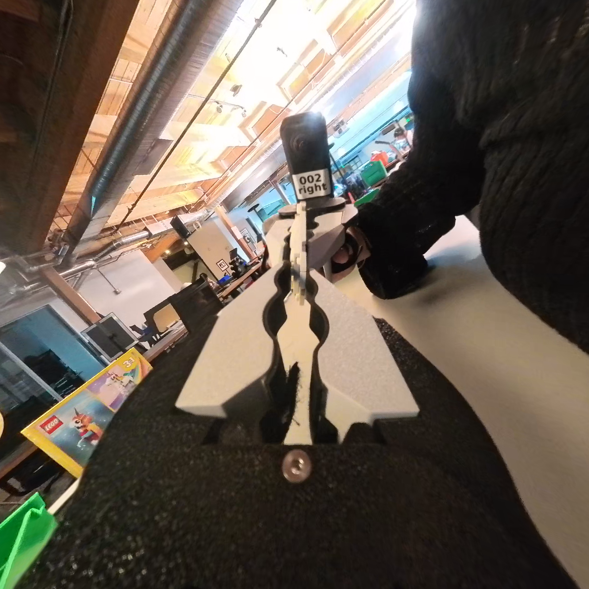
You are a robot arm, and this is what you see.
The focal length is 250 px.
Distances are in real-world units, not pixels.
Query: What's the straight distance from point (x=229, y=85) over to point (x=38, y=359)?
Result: That's roughly 6.09 m.
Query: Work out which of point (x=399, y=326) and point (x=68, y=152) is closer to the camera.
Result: Point (x=399, y=326) is closest.
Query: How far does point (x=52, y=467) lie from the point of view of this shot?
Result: It's roughly 2.03 m from the lens.
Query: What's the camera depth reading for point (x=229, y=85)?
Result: It's about 3.65 m away.
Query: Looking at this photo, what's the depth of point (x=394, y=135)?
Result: Estimated at 4.74 m.
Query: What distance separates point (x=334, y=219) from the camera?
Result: It's about 0.22 m away.
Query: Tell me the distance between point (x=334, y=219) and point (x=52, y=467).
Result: It comes to 3.10 m.
